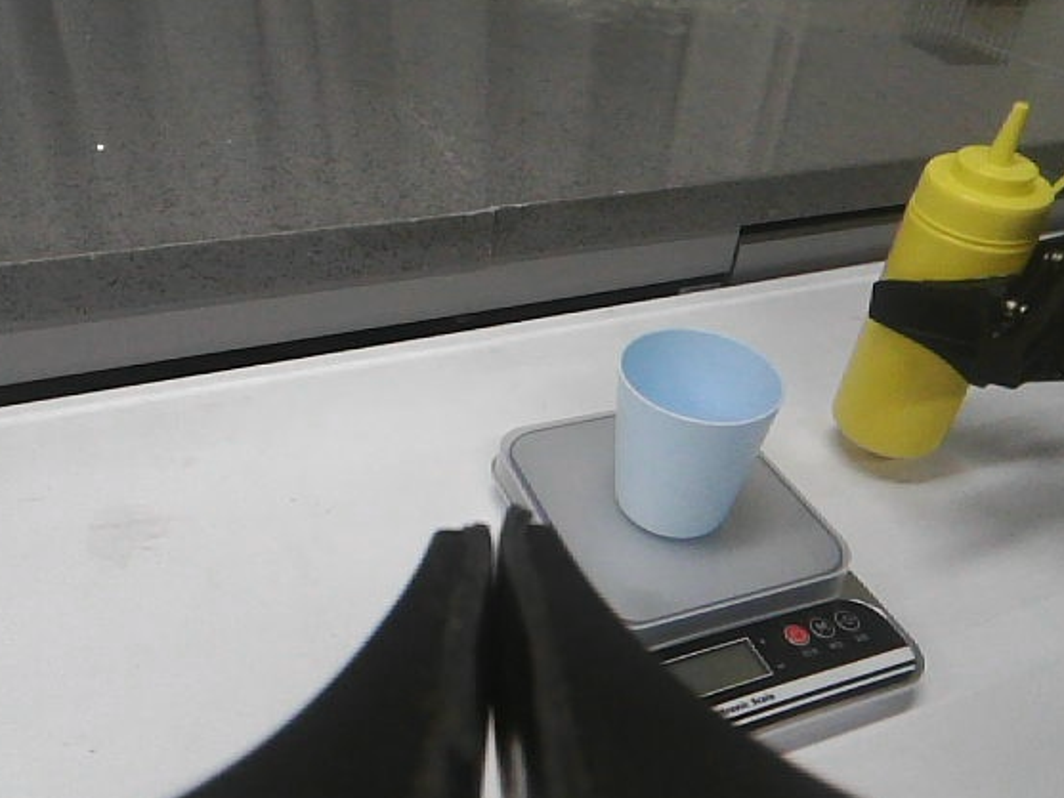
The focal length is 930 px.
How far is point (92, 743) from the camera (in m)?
0.391
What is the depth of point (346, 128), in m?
0.706
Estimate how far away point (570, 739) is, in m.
0.072
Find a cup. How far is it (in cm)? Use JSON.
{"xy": [702, 394], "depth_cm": 46.0}
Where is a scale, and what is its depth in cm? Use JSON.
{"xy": [755, 613], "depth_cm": 44.2}
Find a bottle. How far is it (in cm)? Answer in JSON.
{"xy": [980, 199], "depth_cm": 44.2}
